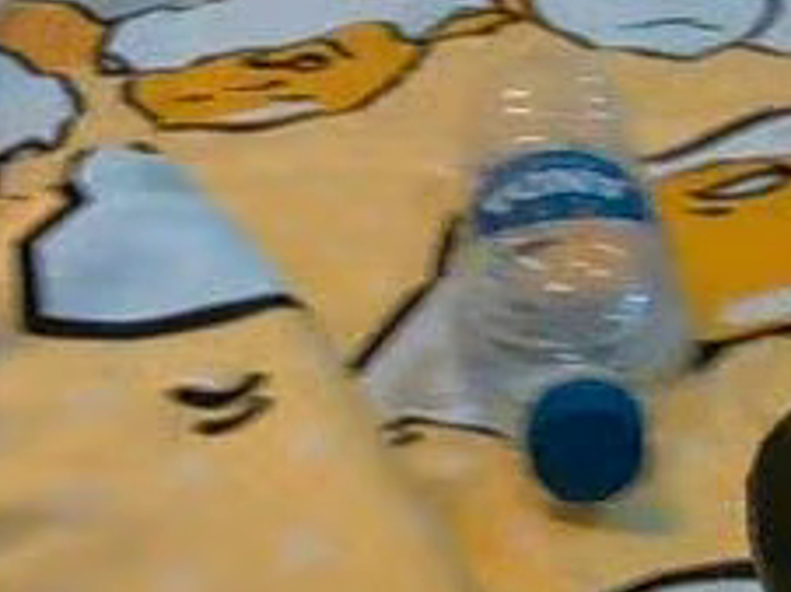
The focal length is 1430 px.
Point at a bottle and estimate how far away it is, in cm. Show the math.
Position in the image: (575, 324)
Edge pixels: (467, 271), (673, 271)
Apparent size = 673 - 467 = 206 px
Physical size ~ 5.4 cm
Distance = focal length * physical size / apparent size = 1430 * 5.4 / 206 = 37.5 cm
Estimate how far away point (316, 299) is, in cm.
44.5
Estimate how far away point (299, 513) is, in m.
0.299
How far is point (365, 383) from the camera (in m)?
0.404
